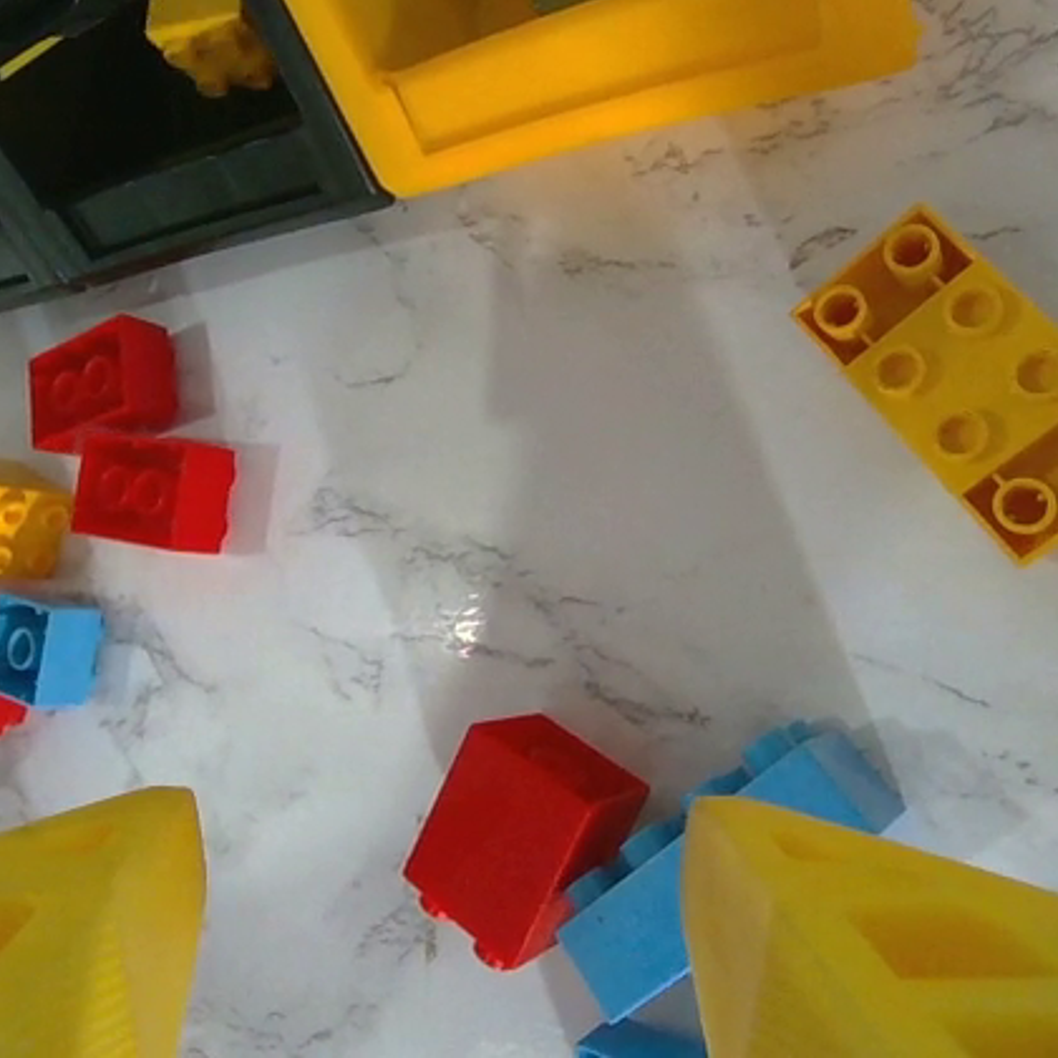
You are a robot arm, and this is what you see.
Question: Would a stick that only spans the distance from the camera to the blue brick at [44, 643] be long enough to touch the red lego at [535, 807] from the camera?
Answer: yes

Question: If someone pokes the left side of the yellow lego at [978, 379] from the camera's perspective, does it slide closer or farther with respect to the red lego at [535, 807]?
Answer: farther

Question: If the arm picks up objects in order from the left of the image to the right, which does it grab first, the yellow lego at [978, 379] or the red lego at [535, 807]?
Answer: the red lego

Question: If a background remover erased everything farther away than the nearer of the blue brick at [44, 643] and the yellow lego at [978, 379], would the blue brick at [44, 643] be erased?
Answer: yes

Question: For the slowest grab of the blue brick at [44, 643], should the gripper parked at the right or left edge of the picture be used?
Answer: right

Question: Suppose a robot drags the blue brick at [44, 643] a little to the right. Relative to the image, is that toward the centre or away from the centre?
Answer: toward the centre

